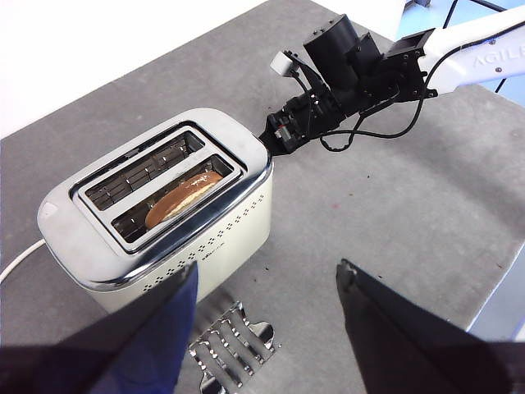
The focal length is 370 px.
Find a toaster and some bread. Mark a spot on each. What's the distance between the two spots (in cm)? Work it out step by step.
Toaster: pixel (92, 217), depth ~ 38.7 cm
Bread: pixel (194, 186), depth ~ 41.5 cm
Offset across the image ~ 10.4 cm
Depth offset = 41.5 - 38.7 = 2.8 cm
Distance = sqrt(offset across the image**2 + depth offset**2) = sqrt(10.4**2 + 2.8**2) = 10.8 cm
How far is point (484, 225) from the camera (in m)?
0.60
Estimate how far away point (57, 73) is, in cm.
69.0
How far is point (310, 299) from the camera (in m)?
0.53
